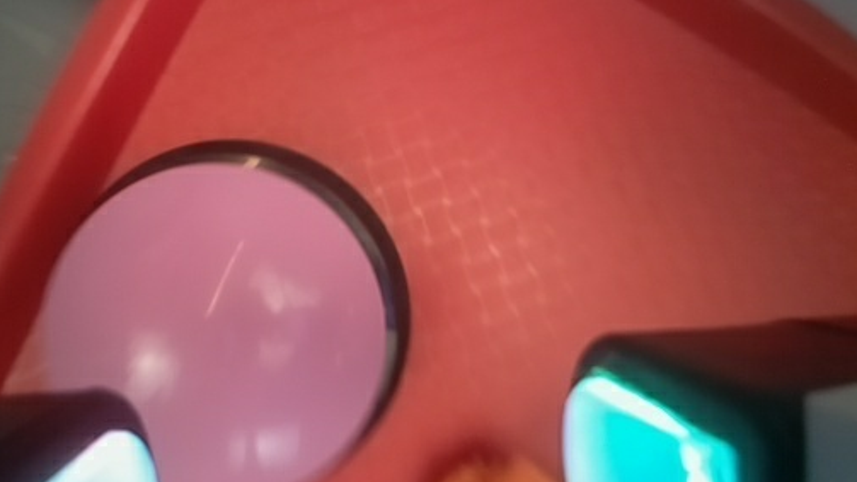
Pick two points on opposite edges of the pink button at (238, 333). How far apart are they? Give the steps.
True size ≈ 7.1 cm
Opposite edges: (88, 216), (366, 433)
Size in pixels = sqrt((366 - 88)^2 + (433 - 216)^2) = 353 px
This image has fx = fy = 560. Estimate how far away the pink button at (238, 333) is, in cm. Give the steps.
Distance = focal length * true size / size in pixels = 560 * 7.1 / 353 = 11.3 cm
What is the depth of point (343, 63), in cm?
14.7
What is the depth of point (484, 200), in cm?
14.9
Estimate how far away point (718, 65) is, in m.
0.155
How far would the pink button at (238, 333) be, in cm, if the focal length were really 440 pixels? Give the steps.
Distance = focal length * true size / size in pixels = 440 * 7.1 / 353 = 8.8 cm
